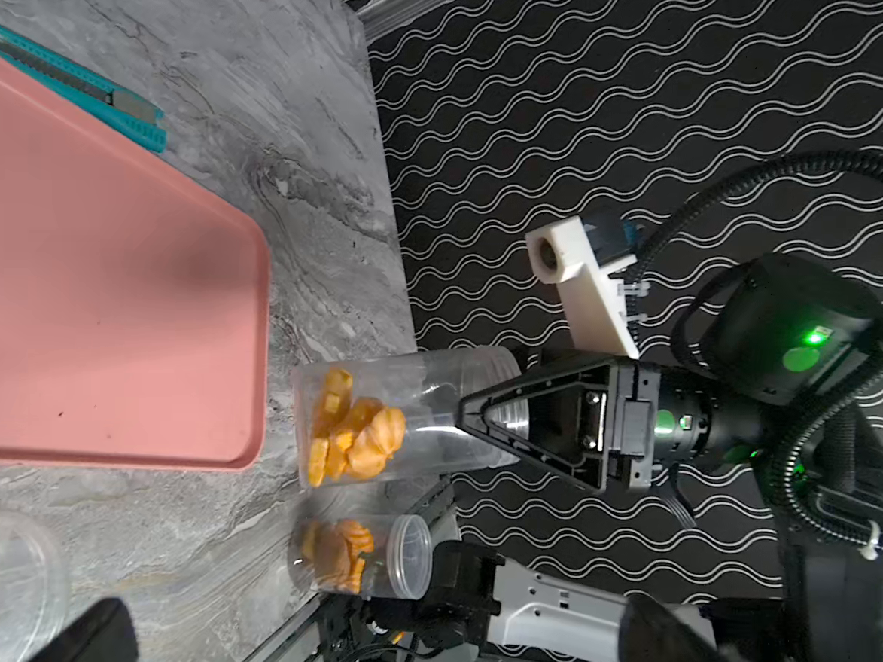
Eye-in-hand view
From the camera's view, does the cookies seen at (354, 434) sit left or right of the gripper? Answer: left
Must the tipped jar seen at (418, 415) travel right to line up horizontally with the gripper, which stays where it is? True or false? Answer: False
Will moving the gripper forward by 41 cm overshoot the tipped jar seen at (418, 415) at the fingertips? True or false? Answer: True
